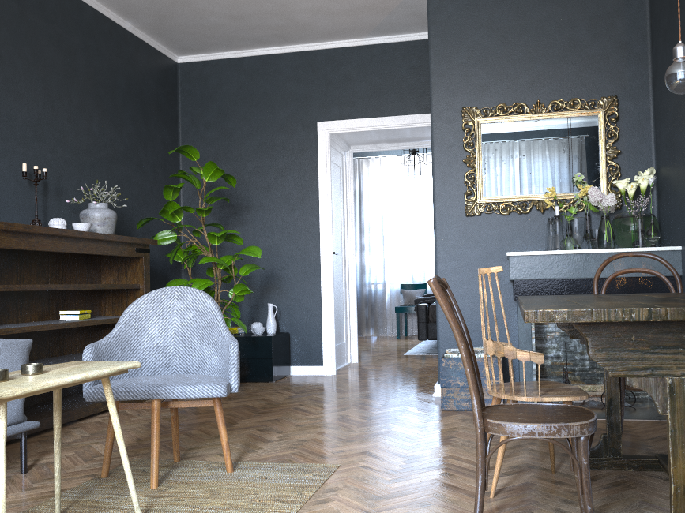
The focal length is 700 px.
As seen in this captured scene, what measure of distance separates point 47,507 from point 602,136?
3.92 metres

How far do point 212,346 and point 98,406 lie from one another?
1.75 metres

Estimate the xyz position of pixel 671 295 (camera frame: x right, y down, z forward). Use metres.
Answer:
(1.22, 0.15, 2.57)

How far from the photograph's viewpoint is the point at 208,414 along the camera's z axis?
4.45m

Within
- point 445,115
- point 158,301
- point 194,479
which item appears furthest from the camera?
point 445,115

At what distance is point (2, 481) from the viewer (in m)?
1.84

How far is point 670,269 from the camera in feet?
10.7

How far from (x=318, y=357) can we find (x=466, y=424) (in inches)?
101

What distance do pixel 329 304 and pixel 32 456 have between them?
3174 millimetres

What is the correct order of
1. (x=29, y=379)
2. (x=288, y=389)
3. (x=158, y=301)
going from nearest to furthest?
(x=29, y=379), (x=158, y=301), (x=288, y=389)

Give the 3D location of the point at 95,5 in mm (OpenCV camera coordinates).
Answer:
(-1872, -1901, 5392)

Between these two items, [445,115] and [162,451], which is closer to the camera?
[162,451]

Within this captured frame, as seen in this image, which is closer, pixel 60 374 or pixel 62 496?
pixel 60 374

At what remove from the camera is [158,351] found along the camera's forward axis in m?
3.22

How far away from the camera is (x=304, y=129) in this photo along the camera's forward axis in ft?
21.0

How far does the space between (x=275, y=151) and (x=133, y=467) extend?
12.6 ft

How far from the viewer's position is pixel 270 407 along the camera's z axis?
183 inches

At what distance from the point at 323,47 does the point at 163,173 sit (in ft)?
6.03

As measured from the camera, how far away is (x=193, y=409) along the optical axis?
15.3 ft

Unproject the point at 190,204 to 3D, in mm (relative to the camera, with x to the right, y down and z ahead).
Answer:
(-1424, -493, 6640)

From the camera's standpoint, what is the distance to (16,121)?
4.50 m

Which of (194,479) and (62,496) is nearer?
(62,496)

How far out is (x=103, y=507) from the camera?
2584mm
